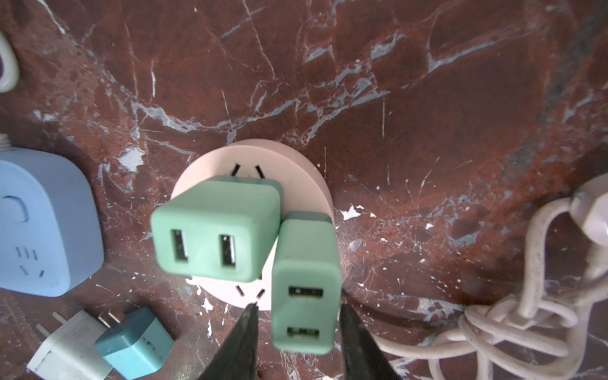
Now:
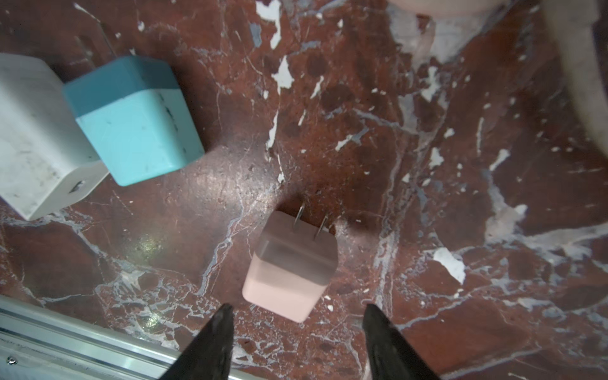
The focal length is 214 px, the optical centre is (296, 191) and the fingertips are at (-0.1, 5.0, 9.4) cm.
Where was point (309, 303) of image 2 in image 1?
out of view
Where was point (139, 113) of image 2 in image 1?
[133, 352]
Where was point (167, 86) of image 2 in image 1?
[147, 325]
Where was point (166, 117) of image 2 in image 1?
[147, 348]
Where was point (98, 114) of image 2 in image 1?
[113, 354]
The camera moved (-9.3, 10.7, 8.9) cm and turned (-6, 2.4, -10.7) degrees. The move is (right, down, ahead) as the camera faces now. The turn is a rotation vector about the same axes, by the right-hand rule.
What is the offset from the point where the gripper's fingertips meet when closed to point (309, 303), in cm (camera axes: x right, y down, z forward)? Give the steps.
Same point in image 1: out of view, so can't triangulate
Depth: about 11.3 cm
Right of the camera: about 0.7 cm
Down from the camera: about 5.5 cm
Offset = (right, down, depth) - fingertips = (0.7, 5.5, 11.3) - (-0.1, 5.0, 9.4) = (0.8, 0.5, 1.9) cm
Is that point where the fingertips would close? maybe
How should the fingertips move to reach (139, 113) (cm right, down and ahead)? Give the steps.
Same point in image 1: (133, 352)
Lens distortion: small, but non-square pixels can throw off triangulation
Depth: about 8.9 cm
Right of the camera: about -6.5 cm
Down from the camera: about -3.0 cm
Offset = (right, down, depth) - fingertips = (-6.5, -3.0, 8.9) - (-0.1, 5.0, 9.4) = (-6.4, -8.0, -0.5) cm
Is that point where the fingertips would close? no
